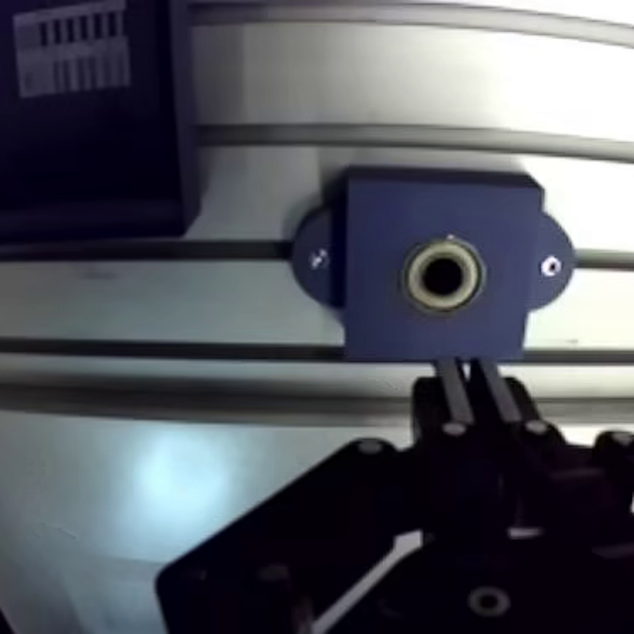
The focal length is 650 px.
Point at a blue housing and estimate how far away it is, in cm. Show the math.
Location: (366, 270)
Edges: (290, 264), (575, 264)
Apparent size = 575 - 290 = 285 px
Real size ~ 11.9 cm
Depth = focal length * real size / apparent size = 650 * 11.9 / 285 = 27.1 cm
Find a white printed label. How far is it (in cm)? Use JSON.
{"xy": [71, 29], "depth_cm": 21.8}
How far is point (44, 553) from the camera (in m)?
0.34
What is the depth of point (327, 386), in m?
0.30
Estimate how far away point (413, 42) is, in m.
0.23
